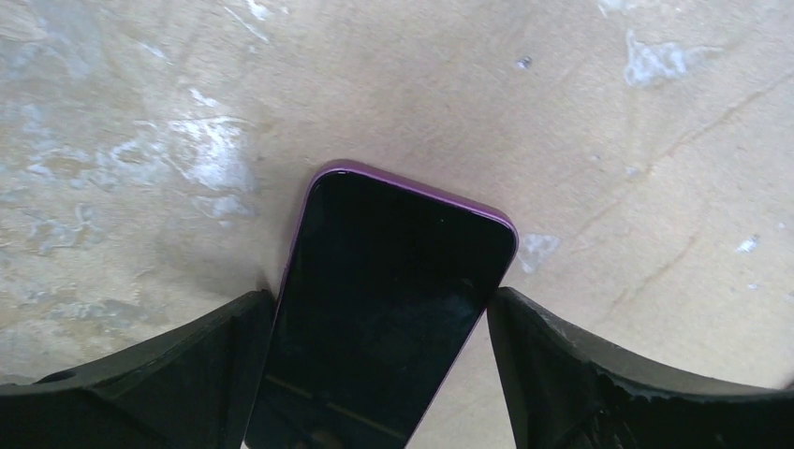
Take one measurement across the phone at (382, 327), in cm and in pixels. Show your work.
Physical span: about 7.0 cm
Opposite edges: (279, 298), (460, 350)
Span in the image = sqrt((460 - 279)^2 + (350 - 298)^2) = 188 px
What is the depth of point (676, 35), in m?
0.12
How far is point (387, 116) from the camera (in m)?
0.12
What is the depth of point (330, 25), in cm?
10.8
